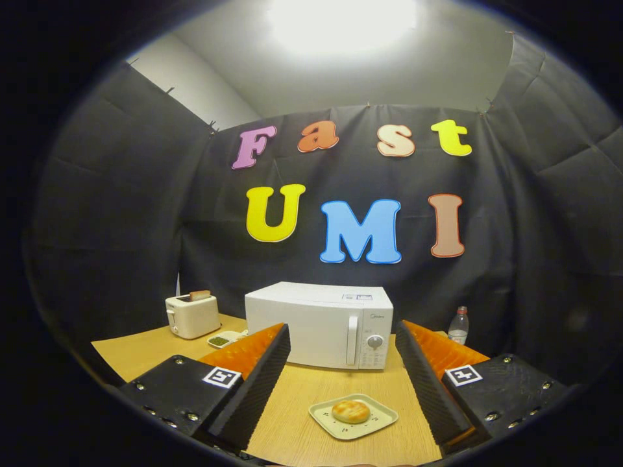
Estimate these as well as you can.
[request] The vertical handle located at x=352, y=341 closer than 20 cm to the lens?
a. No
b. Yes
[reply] a
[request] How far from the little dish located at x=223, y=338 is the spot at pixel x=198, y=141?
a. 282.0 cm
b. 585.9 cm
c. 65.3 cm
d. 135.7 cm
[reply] d
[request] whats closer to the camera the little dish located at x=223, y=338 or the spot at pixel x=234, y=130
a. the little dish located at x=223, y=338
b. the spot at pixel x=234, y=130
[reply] a
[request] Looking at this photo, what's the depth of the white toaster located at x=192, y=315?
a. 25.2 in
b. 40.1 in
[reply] a
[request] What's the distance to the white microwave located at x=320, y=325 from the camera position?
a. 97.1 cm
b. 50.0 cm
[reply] b
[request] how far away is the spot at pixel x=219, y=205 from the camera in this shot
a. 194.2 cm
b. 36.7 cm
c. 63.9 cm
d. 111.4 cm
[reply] d
